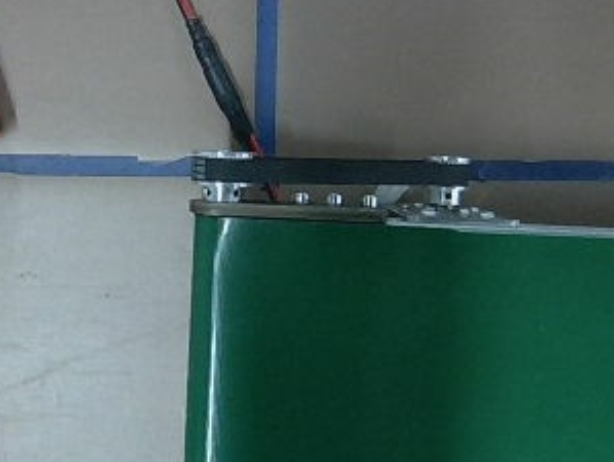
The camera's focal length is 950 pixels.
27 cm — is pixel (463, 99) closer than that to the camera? No
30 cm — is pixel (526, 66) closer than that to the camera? No
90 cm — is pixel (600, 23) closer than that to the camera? Yes
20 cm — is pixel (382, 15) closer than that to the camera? No
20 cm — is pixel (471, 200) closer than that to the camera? No
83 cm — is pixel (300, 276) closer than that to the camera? Yes
